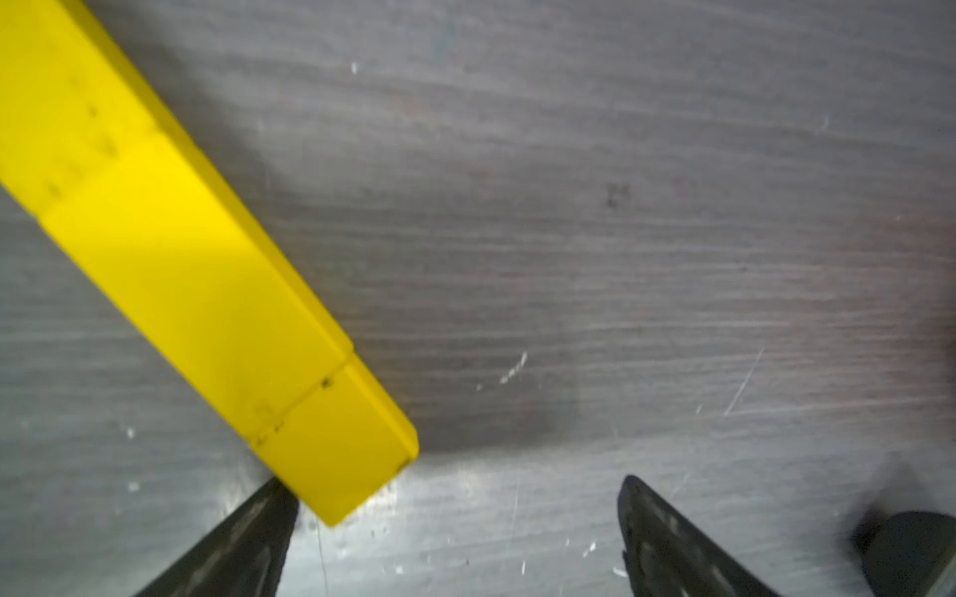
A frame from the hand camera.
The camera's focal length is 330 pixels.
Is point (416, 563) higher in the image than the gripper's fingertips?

no

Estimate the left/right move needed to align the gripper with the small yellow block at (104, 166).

left: 7.2 cm

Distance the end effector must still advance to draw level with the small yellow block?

about 0.8 cm

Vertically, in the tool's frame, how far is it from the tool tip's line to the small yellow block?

up: 8.0 cm

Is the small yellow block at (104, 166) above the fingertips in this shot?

yes

